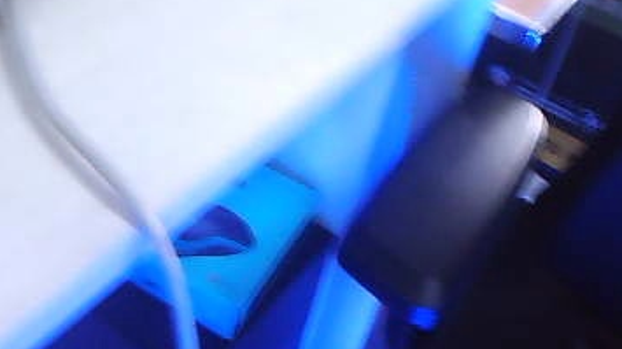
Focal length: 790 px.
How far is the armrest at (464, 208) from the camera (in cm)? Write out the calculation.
Real size ≈ 7.5 cm
Endpoints: (405, 159), (497, 236)
Size in the image = √((497 − 405)² + (236 − 159)²) = 120 px
Distance from the camera = focal length × real size ÷ size in the image = 790 × 7.5 ÷ 120 = 49.4 cm
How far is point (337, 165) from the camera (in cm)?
72.0
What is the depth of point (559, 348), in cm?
63.7
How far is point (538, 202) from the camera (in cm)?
76.0
